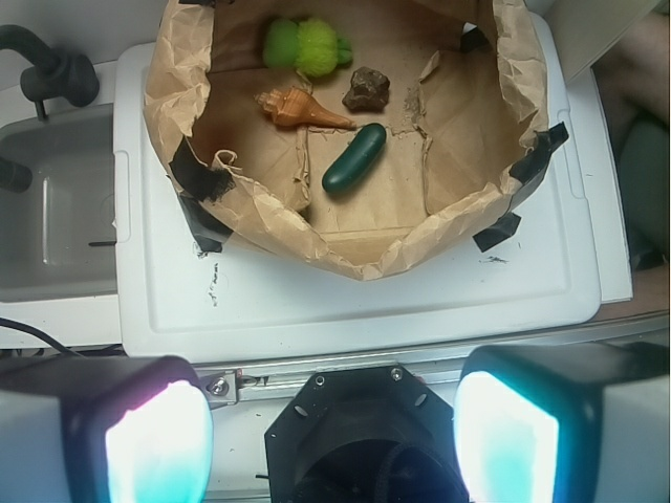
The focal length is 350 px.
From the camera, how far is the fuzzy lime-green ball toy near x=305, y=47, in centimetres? 27.3 centimetres
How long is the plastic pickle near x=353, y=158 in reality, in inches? 2.9 inches
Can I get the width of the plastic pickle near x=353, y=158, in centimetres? 2.7 centimetres
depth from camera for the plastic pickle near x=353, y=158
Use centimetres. 27.9 centimetres
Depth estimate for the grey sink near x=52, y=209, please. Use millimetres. 309 millimetres
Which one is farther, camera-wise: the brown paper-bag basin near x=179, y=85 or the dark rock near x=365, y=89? The dark rock
